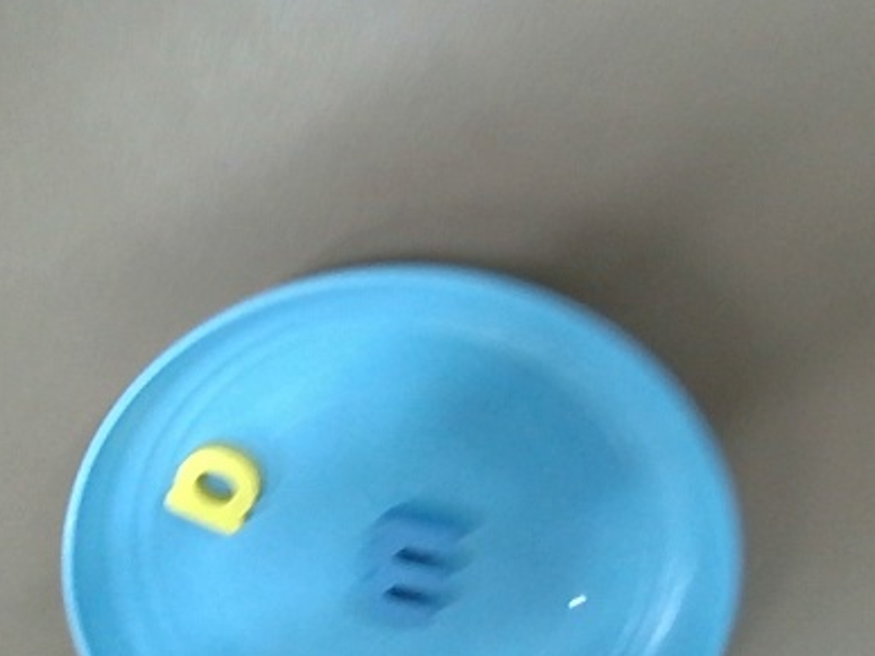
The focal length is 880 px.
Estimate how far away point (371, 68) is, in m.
0.23
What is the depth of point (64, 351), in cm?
25.6
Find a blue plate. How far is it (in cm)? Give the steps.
Location: (487, 530)
Endpoints: (68, 513), (737, 564)
Size in the image = √((737 - 68)² + (564 - 513)²) = 671 px
True size ≈ 19.2 cm
Depth = focal length · true size / size in the image = 880 · 19.2 / 671 = 25.2 cm
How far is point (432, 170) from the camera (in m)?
0.24
